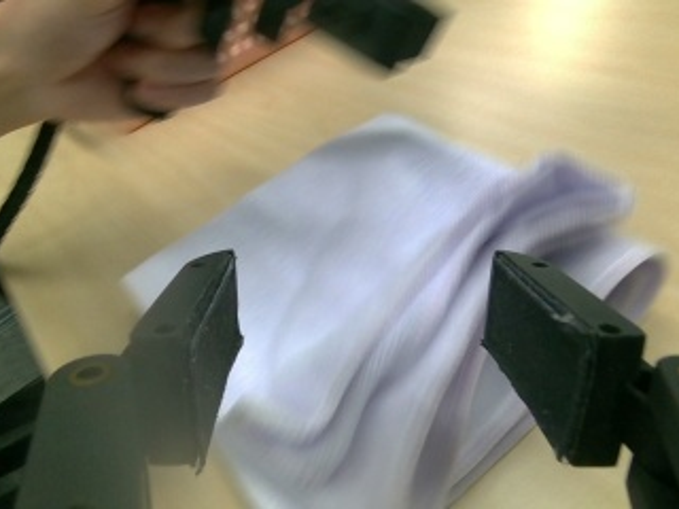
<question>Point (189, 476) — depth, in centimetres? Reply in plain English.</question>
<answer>The depth of point (189, 476) is 18.4 centimetres.</answer>
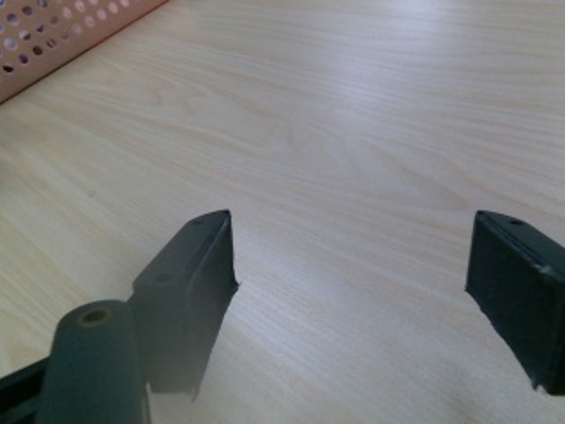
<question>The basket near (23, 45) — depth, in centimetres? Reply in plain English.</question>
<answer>The depth of the basket near (23, 45) is 37.6 centimetres.</answer>
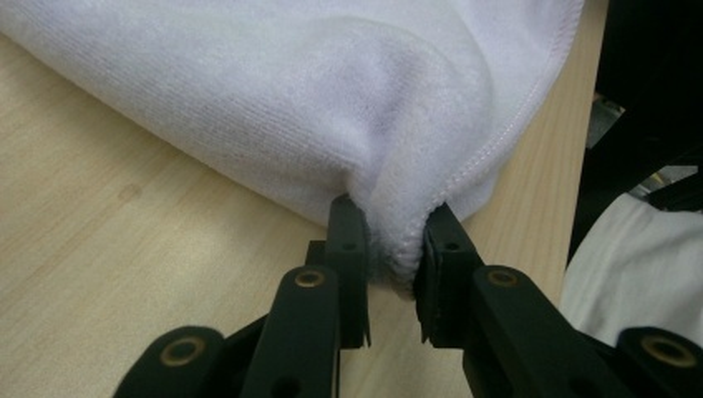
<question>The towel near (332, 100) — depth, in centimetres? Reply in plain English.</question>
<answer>The depth of the towel near (332, 100) is 9.8 centimetres.</answer>
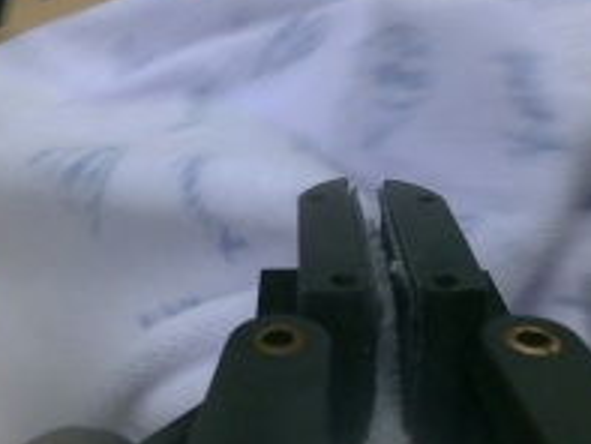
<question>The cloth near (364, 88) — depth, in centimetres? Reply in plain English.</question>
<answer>The depth of the cloth near (364, 88) is 17.5 centimetres.</answer>
